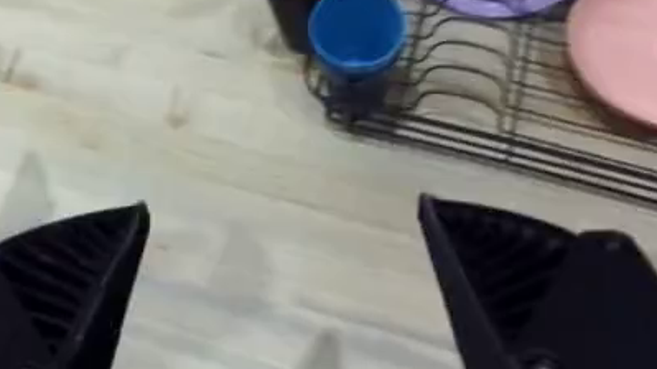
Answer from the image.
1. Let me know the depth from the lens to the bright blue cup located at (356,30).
0.534 m
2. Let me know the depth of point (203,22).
0.643 m
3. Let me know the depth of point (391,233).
0.570 m
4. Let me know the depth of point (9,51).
0.634 m
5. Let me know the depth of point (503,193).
0.579 m
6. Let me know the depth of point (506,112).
0.604 m
